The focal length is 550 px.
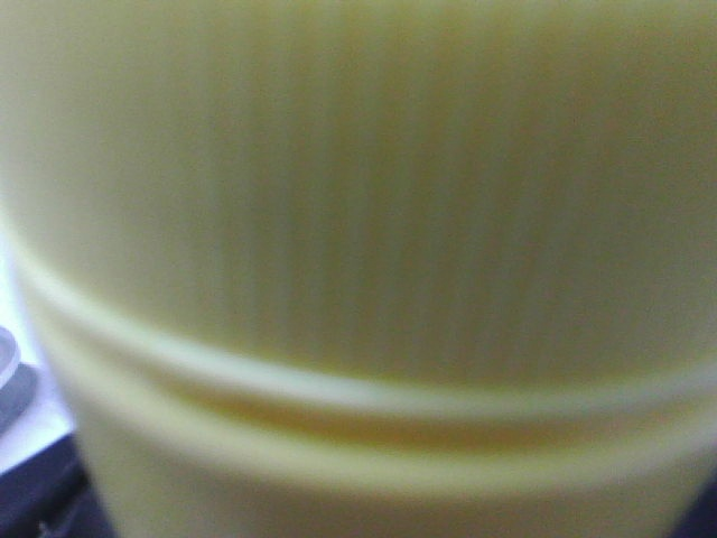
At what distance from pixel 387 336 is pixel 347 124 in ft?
0.211

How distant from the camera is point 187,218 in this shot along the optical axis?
0.162 meters

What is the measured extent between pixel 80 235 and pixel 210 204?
48mm

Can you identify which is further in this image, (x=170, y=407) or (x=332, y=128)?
(x=332, y=128)

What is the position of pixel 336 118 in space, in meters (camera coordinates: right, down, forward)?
(-0.005, -0.038, 0.153)

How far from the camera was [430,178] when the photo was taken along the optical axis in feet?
0.515

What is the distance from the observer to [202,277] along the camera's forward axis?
16.9cm

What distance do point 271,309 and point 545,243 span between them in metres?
0.084

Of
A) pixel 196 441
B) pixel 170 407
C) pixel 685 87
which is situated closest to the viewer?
pixel 170 407

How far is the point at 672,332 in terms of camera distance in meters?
0.177

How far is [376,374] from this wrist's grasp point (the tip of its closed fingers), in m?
0.054

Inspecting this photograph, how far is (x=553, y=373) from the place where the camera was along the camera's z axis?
17.4 centimetres

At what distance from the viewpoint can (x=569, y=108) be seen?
0.513 ft

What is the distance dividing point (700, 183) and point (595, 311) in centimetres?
4.7

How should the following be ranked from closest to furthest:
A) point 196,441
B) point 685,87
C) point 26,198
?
1. point 196,441
2. point 685,87
3. point 26,198

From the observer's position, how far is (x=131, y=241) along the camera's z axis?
0.169 metres

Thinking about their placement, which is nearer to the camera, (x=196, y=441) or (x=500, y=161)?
(x=196, y=441)

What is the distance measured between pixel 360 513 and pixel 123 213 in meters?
0.106

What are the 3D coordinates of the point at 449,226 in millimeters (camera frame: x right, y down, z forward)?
(27, -8, 160)

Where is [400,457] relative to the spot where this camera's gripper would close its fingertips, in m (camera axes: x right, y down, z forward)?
(0.009, 0.021, 0.028)

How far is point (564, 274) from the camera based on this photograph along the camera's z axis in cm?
16.7

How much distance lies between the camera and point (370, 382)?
165mm

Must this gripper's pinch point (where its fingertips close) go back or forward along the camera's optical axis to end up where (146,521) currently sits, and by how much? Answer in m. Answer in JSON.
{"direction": "back", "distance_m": 0.019}

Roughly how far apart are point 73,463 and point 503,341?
0.124m

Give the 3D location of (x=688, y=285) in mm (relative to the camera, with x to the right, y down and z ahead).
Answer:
(102, 9, 171)

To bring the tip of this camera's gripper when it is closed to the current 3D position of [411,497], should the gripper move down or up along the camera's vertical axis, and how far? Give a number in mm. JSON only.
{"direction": "down", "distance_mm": 26}

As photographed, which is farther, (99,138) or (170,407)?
(99,138)
